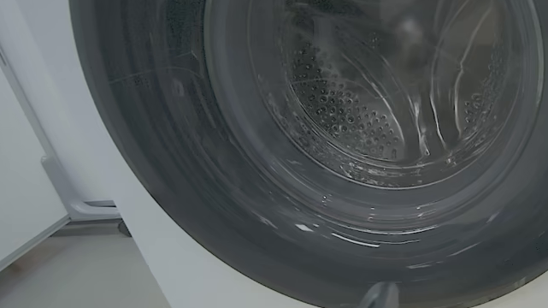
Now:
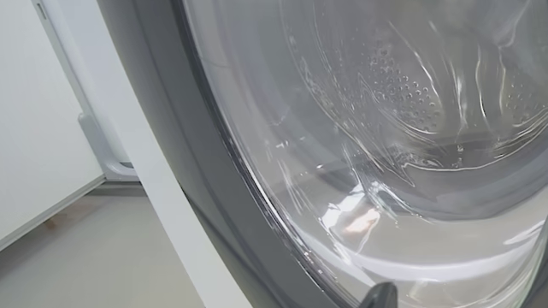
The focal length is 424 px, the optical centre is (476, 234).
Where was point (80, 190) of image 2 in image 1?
[47, 230]
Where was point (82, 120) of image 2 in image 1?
[45, 162]
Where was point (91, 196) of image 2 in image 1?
[56, 237]
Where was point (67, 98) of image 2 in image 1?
[29, 141]
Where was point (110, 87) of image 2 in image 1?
[93, 131]
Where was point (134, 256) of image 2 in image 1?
[105, 293]
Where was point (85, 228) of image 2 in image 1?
[51, 270]
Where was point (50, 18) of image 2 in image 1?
[11, 63]
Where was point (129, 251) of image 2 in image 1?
[99, 288]
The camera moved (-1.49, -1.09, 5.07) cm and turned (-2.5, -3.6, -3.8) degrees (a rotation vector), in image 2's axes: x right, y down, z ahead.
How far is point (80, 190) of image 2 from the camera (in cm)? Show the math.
In image 1: (47, 230)
Lens distortion: too large to triangulate
Depth by eye ~ 102.5 cm
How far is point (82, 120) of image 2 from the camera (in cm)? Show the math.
In image 1: (45, 162)
Lens distortion: too large to triangulate
Depth by eye ~ 101.6 cm
